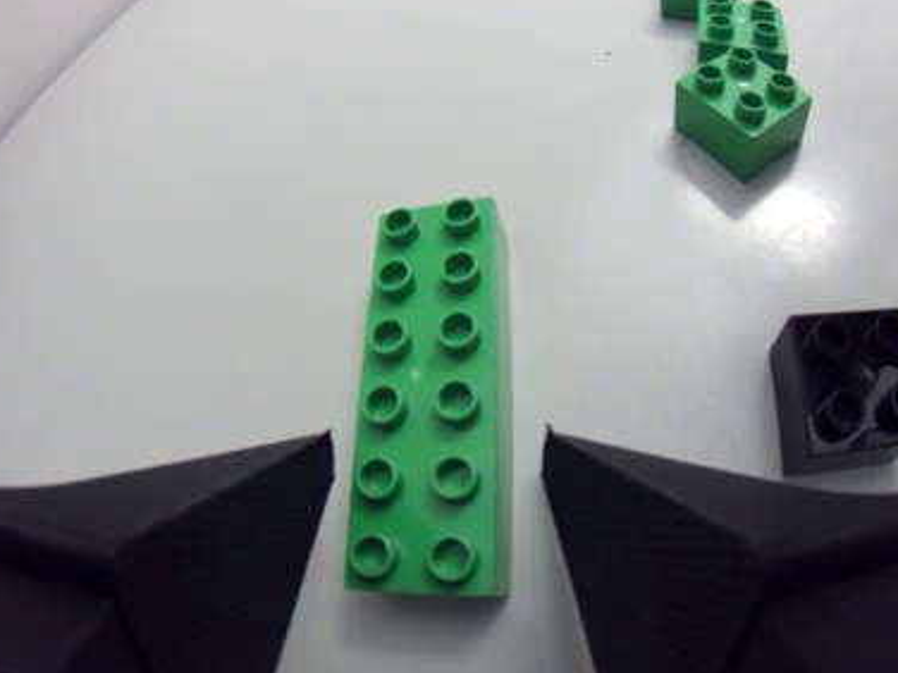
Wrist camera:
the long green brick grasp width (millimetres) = 32
